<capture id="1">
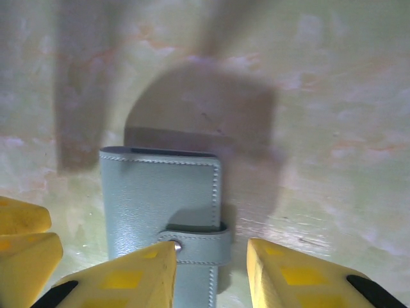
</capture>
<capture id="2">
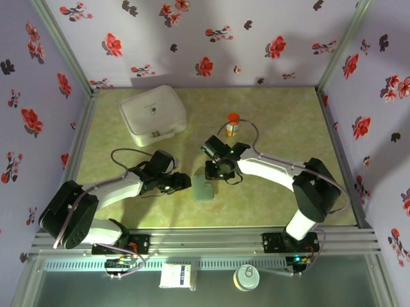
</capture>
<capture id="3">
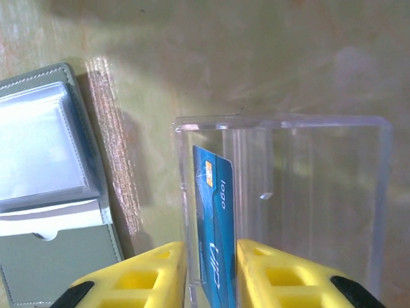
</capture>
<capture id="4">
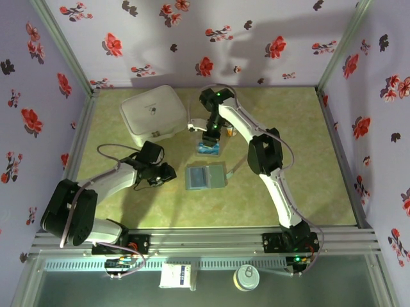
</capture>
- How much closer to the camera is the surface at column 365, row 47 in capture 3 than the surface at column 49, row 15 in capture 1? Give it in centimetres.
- 4.0 centimeters
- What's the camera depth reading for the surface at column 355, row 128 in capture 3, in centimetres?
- 12.6 centimeters
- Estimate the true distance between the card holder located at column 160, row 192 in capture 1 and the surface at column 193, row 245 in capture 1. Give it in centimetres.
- 3.5 centimeters
